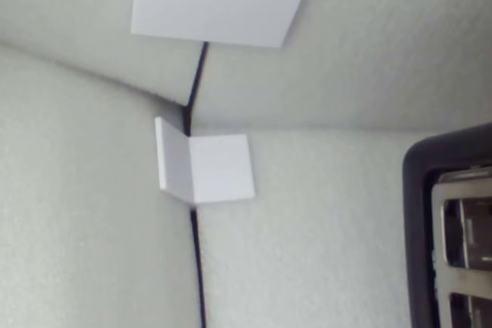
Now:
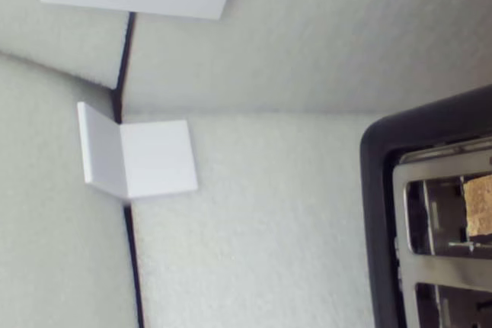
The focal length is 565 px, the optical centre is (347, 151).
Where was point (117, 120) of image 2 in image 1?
[187, 133]
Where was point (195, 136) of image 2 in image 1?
[254, 149]
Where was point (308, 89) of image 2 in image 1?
[356, 109]
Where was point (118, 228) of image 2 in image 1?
[186, 230]
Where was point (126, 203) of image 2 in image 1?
[193, 208]
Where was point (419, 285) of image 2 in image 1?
[453, 295]
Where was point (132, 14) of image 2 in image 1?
[206, 43]
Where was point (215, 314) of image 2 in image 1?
[267, 311]
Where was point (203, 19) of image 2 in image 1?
[267, 47]
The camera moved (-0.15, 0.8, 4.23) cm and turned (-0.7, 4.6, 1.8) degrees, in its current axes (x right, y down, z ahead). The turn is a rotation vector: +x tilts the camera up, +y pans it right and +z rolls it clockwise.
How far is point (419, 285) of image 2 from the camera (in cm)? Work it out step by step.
In image 1: (453, 295)
Lens distortion: small
With the camera's turn undone = (453, 295) rotated by (0.7, -4.6, -1.8) degrees = (411, 283)
Shift in x = 411 - 419 = -8 px, too small to triangulate
Depth: about 39.8 cm
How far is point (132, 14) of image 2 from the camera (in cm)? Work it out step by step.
In image 1: (206, 43)
Lens distortion: small
With the camera's turn undone = (206, 43) rotated by (0.7, -4.6, -1.8) degrees = (153, 38)
Shift in y = 38 - 14 = 24 px
Pixels from centre = 38 - 151 = -113 px
Depth = (focal length * move down - pixels from centre * move ahead) / shift = (565 * 0.8 - (-113) * 4.23) / 24 = (452 - (-477.99)) / 24 = 929.99 / 24 = 38.7 cm
